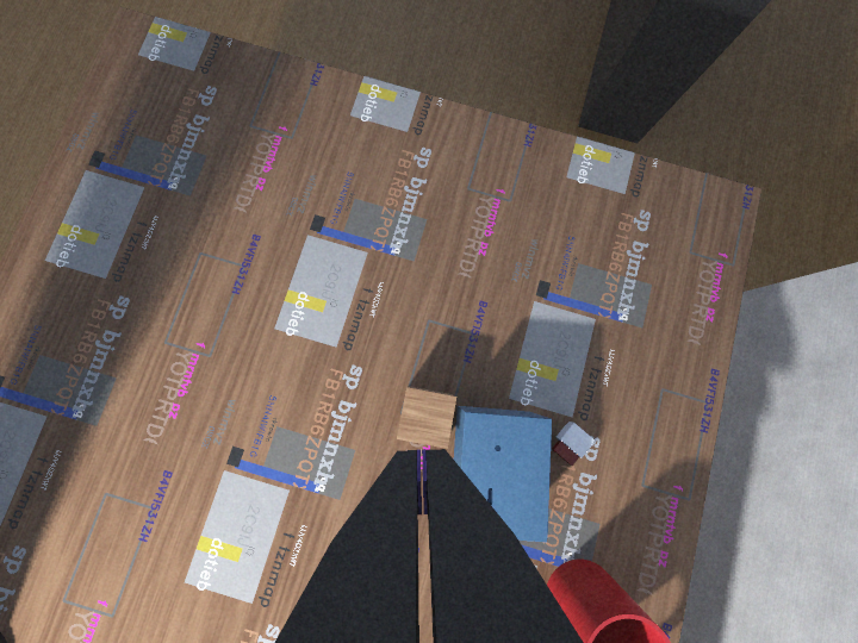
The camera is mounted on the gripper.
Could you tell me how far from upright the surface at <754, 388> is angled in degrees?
Approx. 0 degrees
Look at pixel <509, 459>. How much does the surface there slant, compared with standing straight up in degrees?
Approx. 90 degrees
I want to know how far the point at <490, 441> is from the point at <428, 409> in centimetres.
Approx. 6 centimetres
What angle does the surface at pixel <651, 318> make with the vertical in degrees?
Approx. 90 degrees
